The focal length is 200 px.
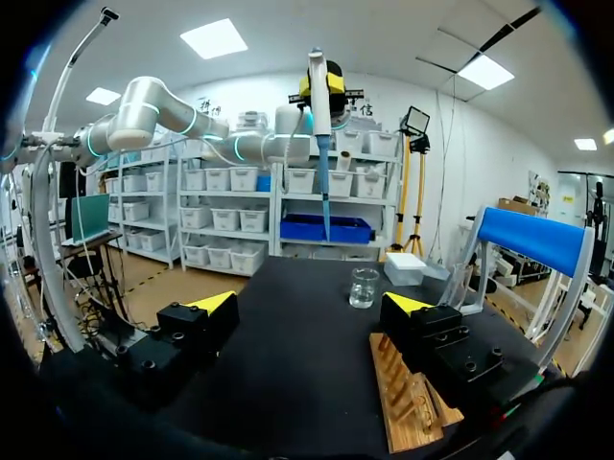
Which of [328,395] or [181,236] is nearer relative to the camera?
[328,395]

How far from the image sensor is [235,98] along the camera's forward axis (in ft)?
7.25

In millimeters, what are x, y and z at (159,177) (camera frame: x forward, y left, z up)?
(1904, 1834, 565)

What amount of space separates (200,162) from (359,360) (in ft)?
9.11

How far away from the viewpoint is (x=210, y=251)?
1.97 meters

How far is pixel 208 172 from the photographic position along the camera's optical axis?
73.70 inches

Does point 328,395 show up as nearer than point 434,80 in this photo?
Yes

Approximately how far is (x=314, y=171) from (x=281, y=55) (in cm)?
155.1

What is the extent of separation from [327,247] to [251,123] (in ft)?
5.09

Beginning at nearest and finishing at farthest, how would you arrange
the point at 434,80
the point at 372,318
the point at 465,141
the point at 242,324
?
1. the point at 242,324
2. the point at 372,318
3. the point at 434,80
4. the point at 465,141

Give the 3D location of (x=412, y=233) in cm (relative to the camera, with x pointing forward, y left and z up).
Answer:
(232.5, -126.7, -11.3)

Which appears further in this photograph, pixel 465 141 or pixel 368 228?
pixel 465 141

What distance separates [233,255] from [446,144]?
2.98m

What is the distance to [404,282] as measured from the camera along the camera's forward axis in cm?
54.6

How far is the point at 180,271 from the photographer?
80.57 inches

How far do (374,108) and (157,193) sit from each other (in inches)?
112.16

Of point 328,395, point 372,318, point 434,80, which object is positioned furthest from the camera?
point 434,80

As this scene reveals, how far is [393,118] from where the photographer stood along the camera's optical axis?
2141 millimetres

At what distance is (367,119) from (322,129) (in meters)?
2.34

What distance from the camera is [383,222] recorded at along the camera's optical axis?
2.29 meters

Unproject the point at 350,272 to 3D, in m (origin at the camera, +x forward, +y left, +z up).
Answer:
(0.652, -0.131, -0.160)

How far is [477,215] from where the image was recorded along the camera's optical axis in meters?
0.33

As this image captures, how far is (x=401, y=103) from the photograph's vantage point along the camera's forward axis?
209.7 centimetres
